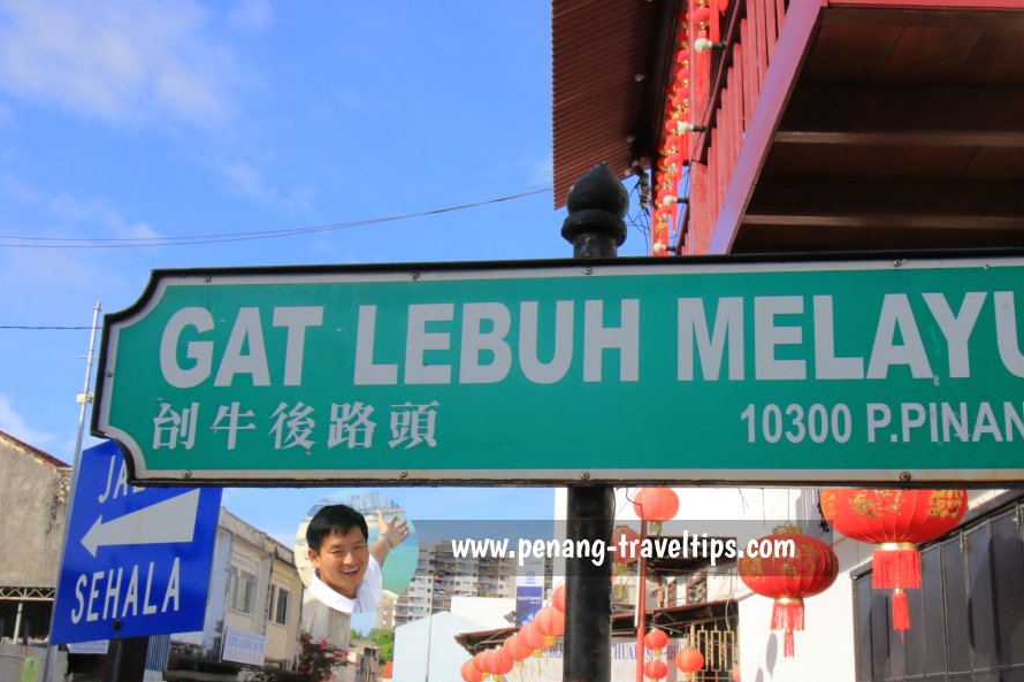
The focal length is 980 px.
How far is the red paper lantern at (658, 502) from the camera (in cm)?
763.3
